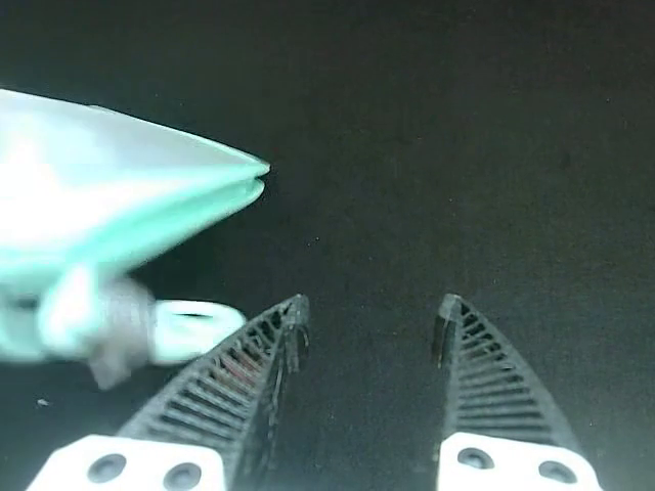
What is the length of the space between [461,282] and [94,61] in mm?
293

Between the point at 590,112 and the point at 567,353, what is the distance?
0.519 ft

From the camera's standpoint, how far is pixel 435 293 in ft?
0.955

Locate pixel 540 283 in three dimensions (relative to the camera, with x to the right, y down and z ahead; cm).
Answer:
(12.6, 2.4, 29.0)

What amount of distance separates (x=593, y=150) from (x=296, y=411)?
25.3 cm

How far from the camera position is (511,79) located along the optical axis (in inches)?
12.28

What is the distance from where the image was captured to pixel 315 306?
292 mm

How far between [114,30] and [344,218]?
0.697 ft

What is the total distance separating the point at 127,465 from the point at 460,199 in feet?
0.857

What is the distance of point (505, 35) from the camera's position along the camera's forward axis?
317 mm

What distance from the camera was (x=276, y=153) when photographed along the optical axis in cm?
30.9

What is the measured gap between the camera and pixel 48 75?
32.3 cm

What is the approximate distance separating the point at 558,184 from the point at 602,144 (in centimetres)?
4.0

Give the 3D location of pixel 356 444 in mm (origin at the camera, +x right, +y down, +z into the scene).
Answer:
(11, 120, 279)

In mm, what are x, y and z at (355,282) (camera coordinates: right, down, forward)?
(11, 24, 294)

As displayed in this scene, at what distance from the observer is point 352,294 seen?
0.961 feet

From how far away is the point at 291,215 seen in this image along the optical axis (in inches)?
11.90

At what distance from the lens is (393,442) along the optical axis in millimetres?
279
